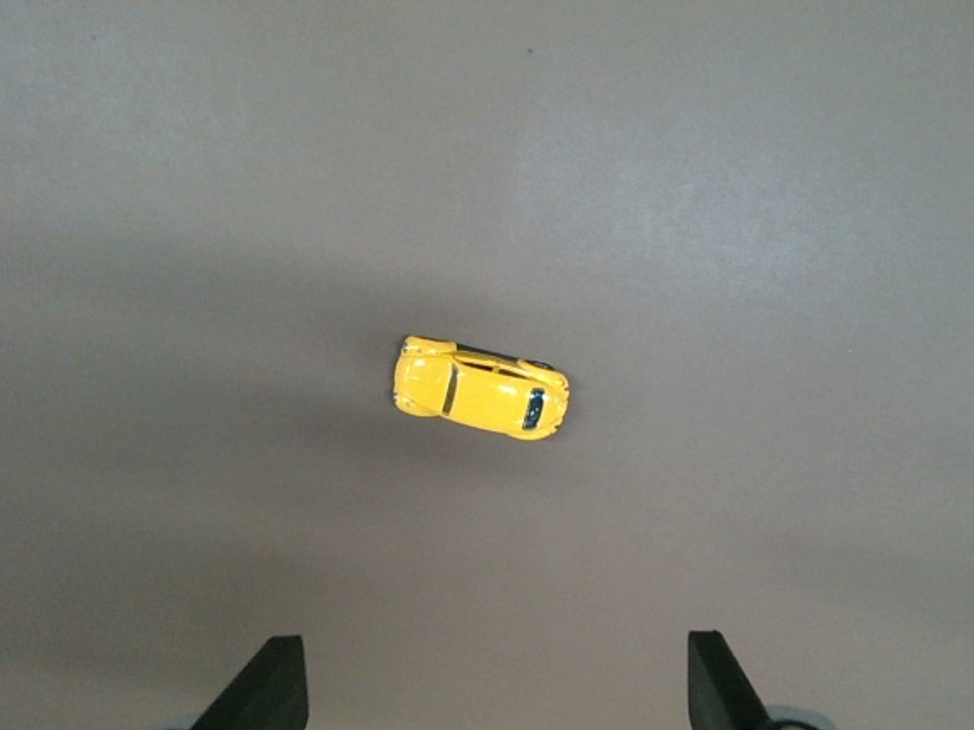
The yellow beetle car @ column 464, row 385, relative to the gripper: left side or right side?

Confirmed: left.

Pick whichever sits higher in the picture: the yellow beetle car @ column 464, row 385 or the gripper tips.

The yellow beetle car @ column 464, row 385 is higher in the picture.

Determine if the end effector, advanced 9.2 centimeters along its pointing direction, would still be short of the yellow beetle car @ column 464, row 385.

yes

